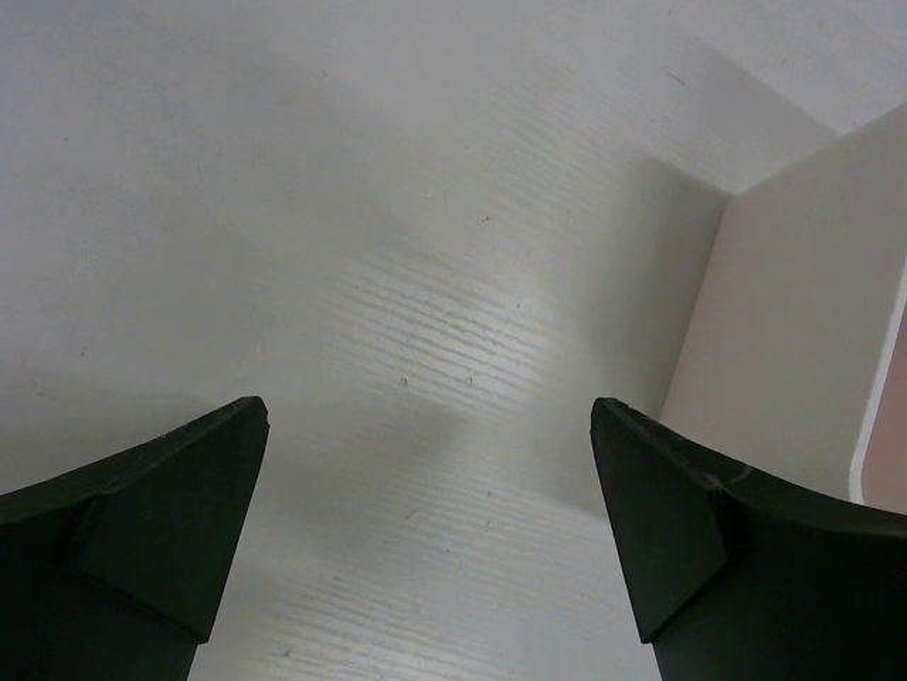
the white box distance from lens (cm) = 17.1
